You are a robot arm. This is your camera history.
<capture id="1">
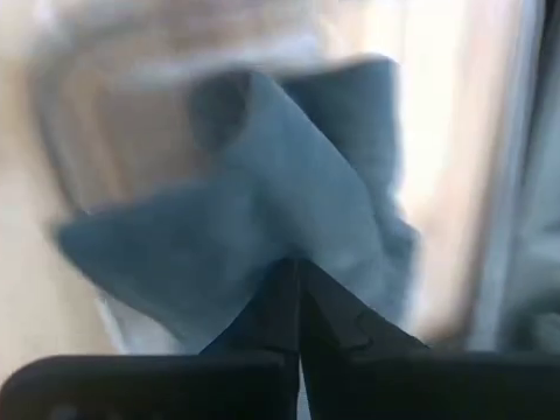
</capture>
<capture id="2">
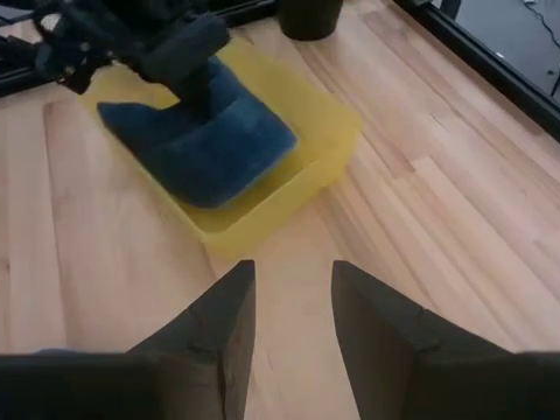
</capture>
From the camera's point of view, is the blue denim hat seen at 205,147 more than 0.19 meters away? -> yep
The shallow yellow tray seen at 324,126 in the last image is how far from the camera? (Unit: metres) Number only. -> 0.399
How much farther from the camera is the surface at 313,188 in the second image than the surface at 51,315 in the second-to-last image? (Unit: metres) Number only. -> 0.183
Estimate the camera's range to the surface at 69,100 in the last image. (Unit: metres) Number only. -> 0.485
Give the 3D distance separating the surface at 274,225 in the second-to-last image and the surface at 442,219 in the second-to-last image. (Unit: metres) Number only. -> 0.236
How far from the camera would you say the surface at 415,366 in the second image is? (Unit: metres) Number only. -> 0.062
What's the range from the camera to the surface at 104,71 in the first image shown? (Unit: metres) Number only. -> 0.165
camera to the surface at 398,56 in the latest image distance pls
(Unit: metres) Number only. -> 0.508
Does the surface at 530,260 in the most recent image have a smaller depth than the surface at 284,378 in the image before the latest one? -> nope
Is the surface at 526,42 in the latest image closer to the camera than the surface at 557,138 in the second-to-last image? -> nope
